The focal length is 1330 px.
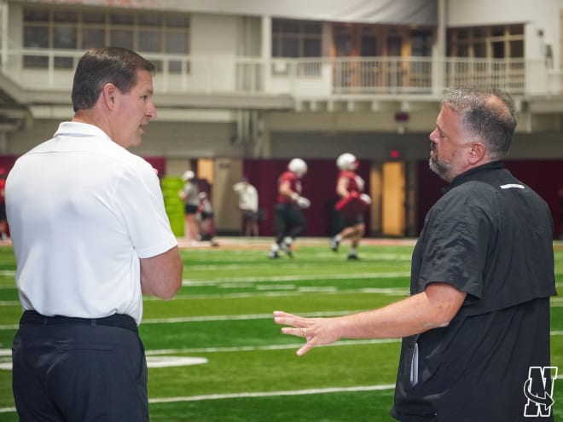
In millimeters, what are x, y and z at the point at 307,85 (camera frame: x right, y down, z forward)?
(807, -3887, 41125)

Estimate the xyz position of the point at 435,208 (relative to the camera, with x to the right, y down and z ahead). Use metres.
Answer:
(0.45, -0.01, 3.85)

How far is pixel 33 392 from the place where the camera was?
393 centimetres

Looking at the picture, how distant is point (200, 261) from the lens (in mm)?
25266

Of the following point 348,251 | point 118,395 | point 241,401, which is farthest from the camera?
point 348,251

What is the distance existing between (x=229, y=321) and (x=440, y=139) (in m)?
9.88

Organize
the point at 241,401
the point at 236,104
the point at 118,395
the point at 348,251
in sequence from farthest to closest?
the point at 236,104 > the point at 348,251 > the point at 241,401 > the point at 118,395

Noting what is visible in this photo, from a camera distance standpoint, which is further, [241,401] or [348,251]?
[348,251]

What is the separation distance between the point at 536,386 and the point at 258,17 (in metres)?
38.3

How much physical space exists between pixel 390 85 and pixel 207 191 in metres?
6.73

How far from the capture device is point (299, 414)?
27.1ft

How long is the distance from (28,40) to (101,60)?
37157 mm

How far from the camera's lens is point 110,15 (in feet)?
134

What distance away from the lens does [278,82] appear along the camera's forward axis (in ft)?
134

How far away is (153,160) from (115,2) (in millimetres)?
4861

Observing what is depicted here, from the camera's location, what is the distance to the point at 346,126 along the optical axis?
4088 centimetres

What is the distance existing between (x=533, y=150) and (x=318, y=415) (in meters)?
35.0

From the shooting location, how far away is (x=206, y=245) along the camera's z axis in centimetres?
3303

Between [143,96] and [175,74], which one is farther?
[175,74]

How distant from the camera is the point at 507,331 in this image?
3.85 m

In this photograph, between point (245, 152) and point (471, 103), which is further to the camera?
point (245, 152)

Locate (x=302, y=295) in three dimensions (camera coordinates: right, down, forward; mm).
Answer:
(267, 1077, 16922)

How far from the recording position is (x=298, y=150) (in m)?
42.1
